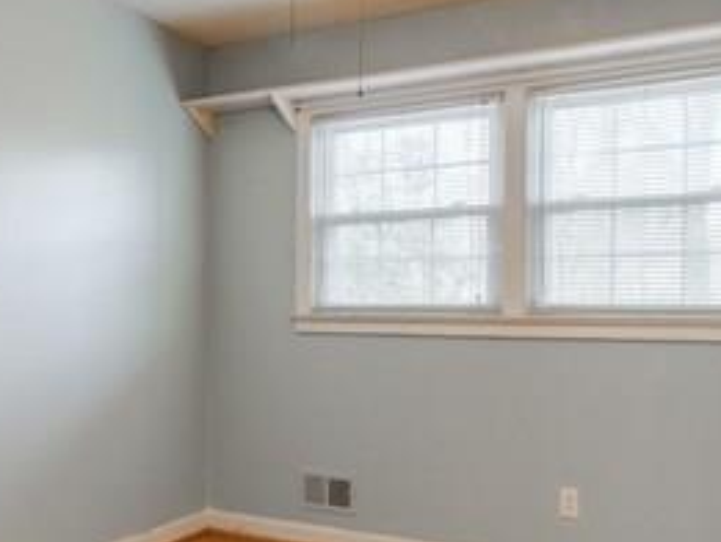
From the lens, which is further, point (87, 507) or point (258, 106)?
point (258, 106)

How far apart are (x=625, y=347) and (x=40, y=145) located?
250 centimetres

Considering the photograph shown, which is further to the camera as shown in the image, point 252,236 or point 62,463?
point 252,236

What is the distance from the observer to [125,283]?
369cm

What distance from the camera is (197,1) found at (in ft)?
12.3

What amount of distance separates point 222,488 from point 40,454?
1.20m

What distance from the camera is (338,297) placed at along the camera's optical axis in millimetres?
4007

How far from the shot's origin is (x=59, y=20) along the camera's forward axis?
3.37m

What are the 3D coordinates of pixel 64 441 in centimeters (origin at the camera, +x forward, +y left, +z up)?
(331, 125, -72)

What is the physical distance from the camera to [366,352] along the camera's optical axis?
12.8 feet

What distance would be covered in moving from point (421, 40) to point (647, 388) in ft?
5.98

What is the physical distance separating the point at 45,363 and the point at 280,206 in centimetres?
143

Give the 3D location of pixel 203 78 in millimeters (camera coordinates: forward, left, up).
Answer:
(4319, 843, 994)

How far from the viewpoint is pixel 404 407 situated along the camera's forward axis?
381cm

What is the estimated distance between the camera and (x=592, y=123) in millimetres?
3565

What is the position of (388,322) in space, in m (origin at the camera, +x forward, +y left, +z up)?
(3.86, -0.11, -0.25)

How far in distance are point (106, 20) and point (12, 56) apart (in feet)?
2.04

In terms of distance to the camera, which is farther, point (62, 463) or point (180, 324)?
point (180, 324)

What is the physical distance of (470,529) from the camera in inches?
143

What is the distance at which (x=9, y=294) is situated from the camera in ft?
10.1

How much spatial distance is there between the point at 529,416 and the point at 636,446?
44 centimetres
